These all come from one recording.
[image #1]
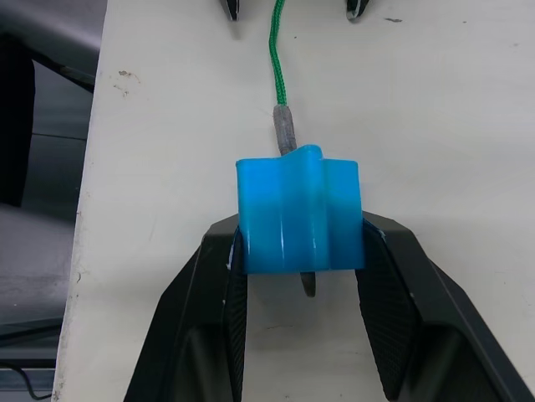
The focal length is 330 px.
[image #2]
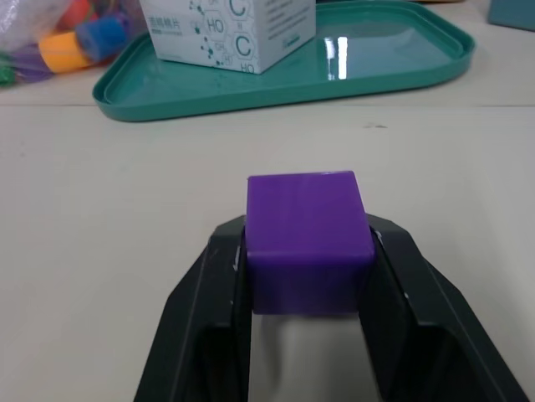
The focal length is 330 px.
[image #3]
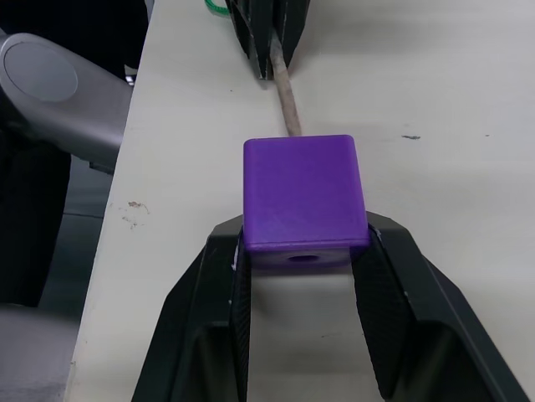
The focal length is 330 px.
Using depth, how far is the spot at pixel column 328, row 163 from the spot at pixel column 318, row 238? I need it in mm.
19
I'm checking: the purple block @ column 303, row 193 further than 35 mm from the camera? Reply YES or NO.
YES
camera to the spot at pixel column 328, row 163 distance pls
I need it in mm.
80
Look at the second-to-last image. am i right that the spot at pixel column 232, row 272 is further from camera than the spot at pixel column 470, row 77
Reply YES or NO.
NO
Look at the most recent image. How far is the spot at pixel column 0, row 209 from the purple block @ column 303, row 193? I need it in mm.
294
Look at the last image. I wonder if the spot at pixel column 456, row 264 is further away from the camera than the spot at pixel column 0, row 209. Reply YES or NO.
NO
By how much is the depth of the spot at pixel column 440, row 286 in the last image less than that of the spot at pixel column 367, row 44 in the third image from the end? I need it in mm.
53
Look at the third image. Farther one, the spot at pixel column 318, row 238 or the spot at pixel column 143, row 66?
spot at pixel column 143, row 66
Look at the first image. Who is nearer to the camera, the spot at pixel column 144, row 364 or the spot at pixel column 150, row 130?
spot at pixel column 144, row 364
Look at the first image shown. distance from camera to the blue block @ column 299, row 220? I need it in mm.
77
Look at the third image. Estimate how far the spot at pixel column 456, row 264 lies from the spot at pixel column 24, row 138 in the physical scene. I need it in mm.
333
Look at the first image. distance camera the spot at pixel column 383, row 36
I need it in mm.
116
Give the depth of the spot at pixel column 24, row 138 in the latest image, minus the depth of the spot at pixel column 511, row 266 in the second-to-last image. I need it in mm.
173
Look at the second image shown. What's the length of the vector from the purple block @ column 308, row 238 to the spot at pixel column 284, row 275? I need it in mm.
11
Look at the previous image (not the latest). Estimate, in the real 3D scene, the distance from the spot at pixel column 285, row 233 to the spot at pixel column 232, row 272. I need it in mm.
17
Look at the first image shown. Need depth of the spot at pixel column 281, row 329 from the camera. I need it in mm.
93
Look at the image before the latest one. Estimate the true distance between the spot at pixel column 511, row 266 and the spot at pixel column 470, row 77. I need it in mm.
155
